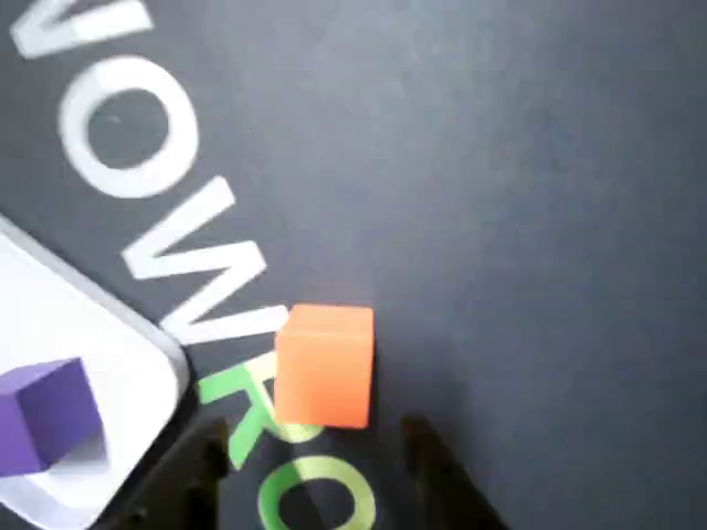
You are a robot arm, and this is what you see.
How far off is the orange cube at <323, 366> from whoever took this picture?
About 100 mm
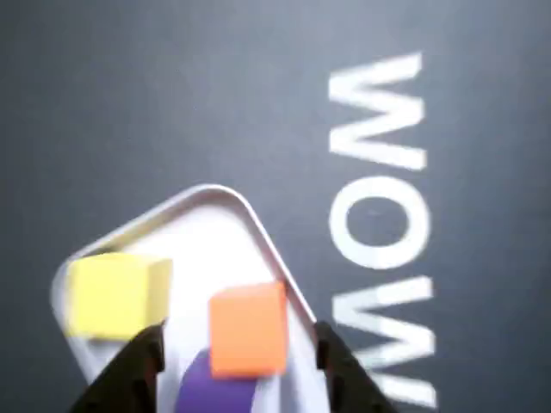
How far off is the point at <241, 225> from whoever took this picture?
About 141 mm
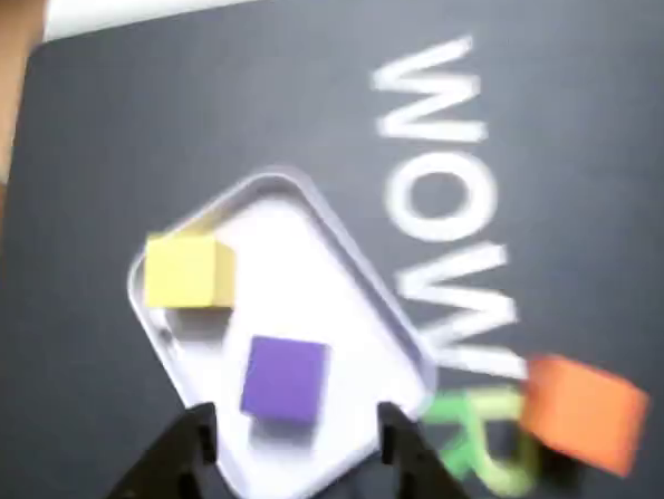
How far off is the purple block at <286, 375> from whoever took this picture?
About 138 mm
